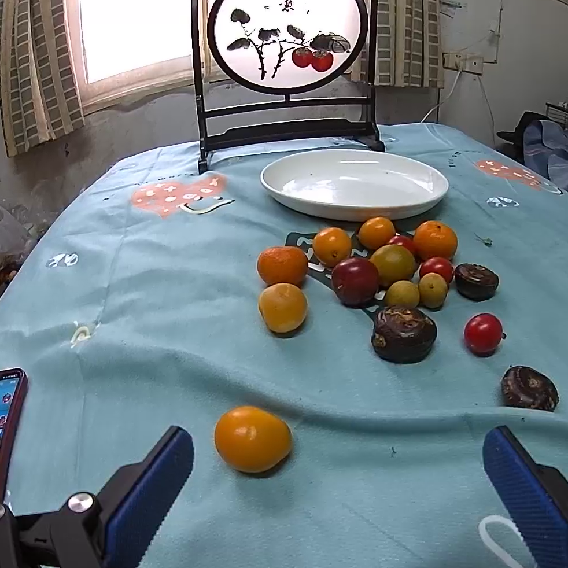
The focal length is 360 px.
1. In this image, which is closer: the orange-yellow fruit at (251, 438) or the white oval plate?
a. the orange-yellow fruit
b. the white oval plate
a.
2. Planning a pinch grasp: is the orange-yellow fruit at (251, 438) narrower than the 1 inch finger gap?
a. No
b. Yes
a.
